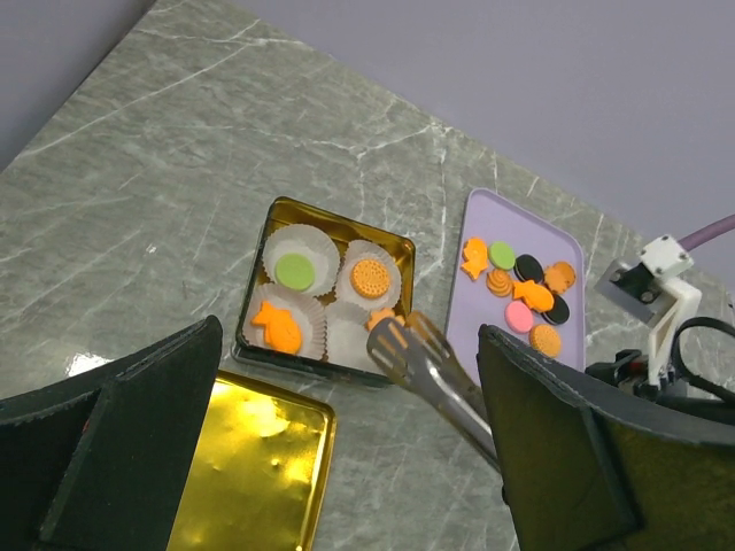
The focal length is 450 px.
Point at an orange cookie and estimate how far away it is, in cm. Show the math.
Pixel: (369, 278)
Edge pixels: (356, 264), (385, 293)
Span in the image = √((385 - 356)² + (293 - 264)²) = 41 px
Physical span ≈ 4.8 cm
Distance from the camera = focal length × physical span / span in the image = 450 × 4.8 / 41 = 52.7 cm
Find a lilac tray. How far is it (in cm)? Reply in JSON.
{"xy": [494, 218], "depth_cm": 67.7}
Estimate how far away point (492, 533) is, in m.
0.479
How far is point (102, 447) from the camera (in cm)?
8.4
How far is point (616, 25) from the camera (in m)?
0.553
